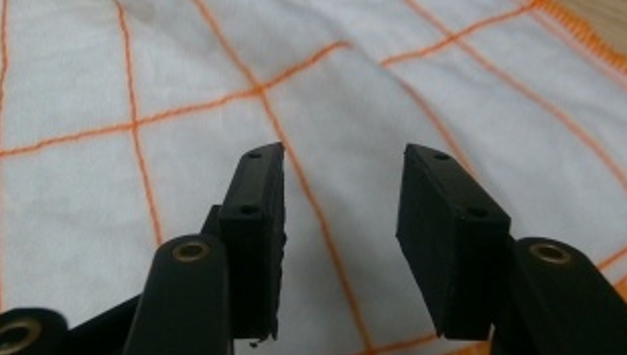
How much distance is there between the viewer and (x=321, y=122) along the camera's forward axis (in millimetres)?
136

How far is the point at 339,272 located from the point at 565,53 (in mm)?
119

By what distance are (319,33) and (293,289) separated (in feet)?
0.289

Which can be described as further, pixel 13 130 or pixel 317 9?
pixel 317 9

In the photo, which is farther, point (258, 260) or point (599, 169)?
point (599, 169)

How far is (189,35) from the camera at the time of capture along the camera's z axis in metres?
0.160

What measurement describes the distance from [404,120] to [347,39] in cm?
4.6

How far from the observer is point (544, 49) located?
0.159 m

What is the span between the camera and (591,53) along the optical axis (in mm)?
158

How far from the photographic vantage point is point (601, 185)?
0.136 meters

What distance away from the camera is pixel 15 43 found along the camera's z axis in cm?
16.3

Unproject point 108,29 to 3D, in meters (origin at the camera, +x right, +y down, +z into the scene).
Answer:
(-0.079, -0.057, 0.166)

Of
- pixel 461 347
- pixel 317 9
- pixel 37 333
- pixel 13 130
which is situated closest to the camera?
pixel 37 333

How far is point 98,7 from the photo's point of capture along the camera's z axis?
0.172 m

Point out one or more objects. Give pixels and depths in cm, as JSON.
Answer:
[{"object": "cloth", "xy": [175, 49], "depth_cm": 15.9}]

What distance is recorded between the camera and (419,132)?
0.431 ft

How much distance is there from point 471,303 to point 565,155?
89 mm

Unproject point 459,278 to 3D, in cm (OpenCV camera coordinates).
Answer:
(2.4, 1.7, 7.4)
